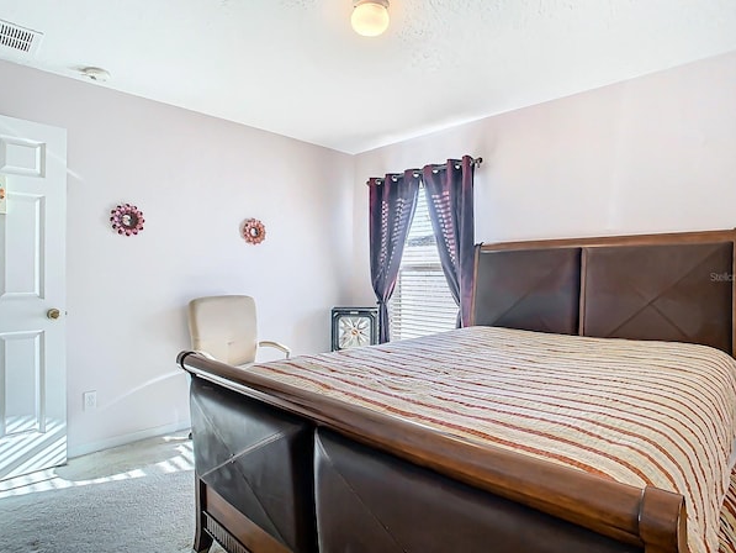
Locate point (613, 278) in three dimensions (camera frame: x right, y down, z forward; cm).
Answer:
(156, 1, 272)

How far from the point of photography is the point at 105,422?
2.93 meters

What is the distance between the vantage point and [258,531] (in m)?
1.49

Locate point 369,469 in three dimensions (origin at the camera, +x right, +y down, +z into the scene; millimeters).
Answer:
(3, 480, 1058)

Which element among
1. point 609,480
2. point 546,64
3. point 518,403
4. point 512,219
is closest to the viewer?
point 609,480

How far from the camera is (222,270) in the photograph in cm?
355

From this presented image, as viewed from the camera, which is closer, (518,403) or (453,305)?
(518,403)

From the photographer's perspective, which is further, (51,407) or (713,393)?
(51,407)

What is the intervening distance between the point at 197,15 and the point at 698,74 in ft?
9.33

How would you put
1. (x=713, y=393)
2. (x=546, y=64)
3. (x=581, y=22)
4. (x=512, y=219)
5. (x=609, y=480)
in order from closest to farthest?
(x=609, y=480) < (x=713, y=393) < (x=581, y=22) < (x=546, y=64) < (x=512, y=219)

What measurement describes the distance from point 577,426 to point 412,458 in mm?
443

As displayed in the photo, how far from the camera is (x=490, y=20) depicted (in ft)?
6.97

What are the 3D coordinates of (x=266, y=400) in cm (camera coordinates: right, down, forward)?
(-33, 40, 138)

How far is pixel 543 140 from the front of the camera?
10.5 feet

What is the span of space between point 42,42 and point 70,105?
522 mm

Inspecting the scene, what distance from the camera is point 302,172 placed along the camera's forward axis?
13.6 ft

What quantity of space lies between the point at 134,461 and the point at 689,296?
11.6 ft

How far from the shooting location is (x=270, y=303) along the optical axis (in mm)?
3891

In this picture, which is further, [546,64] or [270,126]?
[270,126]

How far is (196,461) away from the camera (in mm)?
1798

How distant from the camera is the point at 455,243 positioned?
354cm

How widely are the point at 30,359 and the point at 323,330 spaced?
243 cm

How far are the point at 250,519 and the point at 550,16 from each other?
2563 mm
